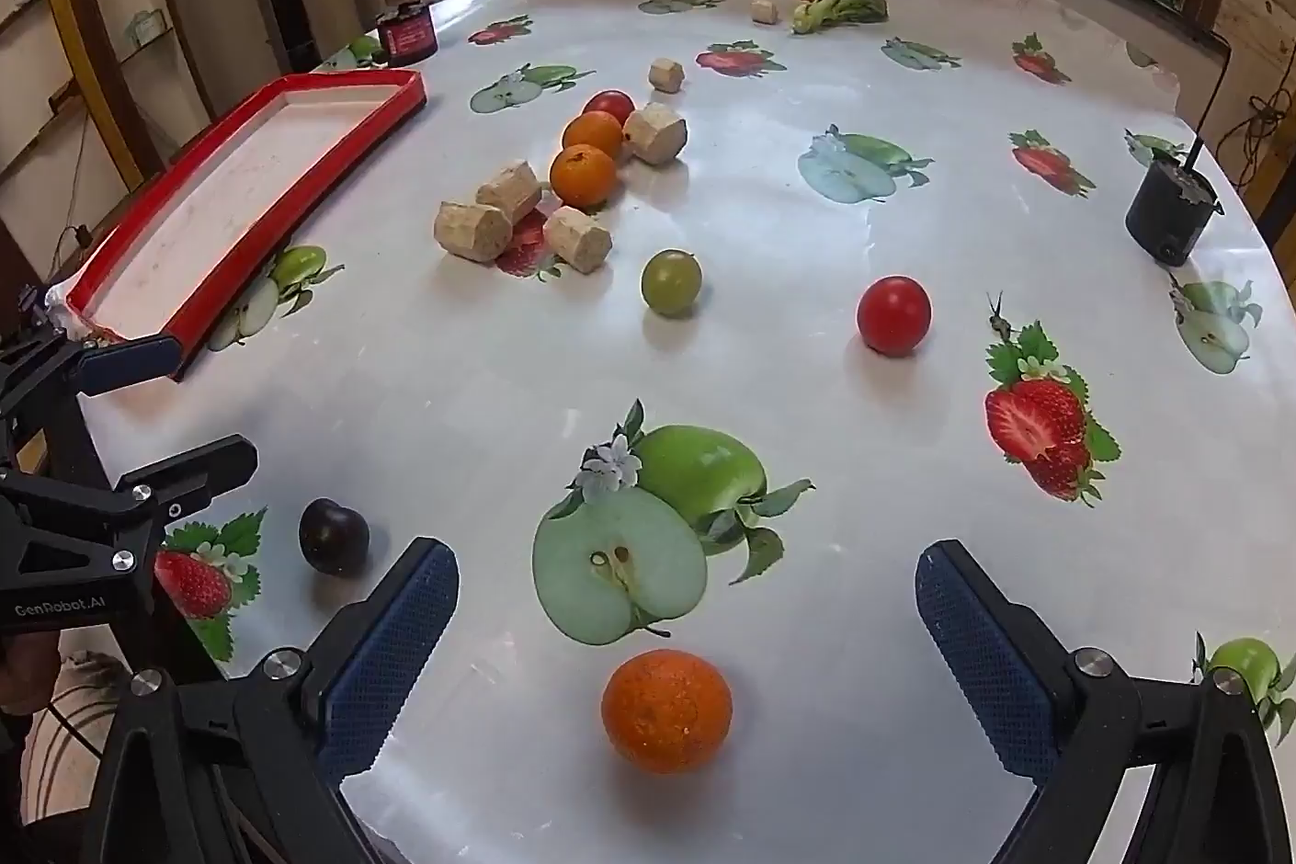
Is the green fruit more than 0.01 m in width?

yes

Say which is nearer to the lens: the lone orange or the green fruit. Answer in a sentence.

The lone orange is closer to the camera.

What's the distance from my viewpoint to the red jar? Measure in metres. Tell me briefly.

0.426 m or so.

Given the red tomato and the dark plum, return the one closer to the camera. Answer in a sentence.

The dark plum is closer.

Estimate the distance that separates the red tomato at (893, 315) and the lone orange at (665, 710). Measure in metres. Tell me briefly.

Looks like 0.169 m.

